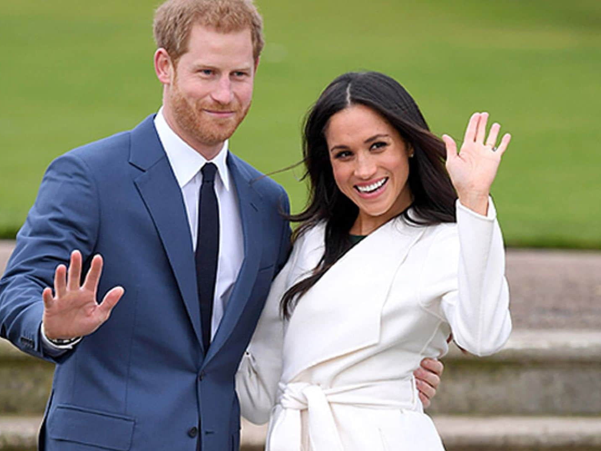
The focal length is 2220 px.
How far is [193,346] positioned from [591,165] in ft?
49.7

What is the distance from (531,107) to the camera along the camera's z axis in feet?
85.6

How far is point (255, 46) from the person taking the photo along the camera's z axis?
5699 mm

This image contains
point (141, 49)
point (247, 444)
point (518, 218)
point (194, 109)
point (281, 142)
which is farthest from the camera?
point (141, 49)

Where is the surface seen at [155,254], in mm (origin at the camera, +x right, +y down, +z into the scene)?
(-359, 71, 5490)

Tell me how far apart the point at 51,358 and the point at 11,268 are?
1.11 feet

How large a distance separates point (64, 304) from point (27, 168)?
15.0m

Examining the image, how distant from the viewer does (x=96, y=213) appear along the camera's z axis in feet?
17.6

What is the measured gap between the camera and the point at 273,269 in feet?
20.1

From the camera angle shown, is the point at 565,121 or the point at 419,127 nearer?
the point at 419,127

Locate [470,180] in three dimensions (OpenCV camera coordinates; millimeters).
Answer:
(398, -105, 5194)

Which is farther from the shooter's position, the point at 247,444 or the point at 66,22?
the point at 66,22

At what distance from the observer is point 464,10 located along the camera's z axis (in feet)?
148

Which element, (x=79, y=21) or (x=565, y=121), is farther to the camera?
(x=79, y=21)

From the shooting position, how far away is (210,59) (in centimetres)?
546

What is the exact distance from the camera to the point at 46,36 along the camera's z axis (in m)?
35.5

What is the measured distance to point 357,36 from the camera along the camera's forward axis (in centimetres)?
3688

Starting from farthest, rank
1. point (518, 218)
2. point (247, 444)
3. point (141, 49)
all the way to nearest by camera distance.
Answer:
point (141, 49), point (518, 218), point (247, 444)

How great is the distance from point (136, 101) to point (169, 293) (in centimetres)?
2081

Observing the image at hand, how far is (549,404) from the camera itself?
9842mm

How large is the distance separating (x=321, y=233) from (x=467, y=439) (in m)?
3.14

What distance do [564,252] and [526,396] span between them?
16.0 ft

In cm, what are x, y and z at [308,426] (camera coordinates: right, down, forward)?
(2, 53, 587)
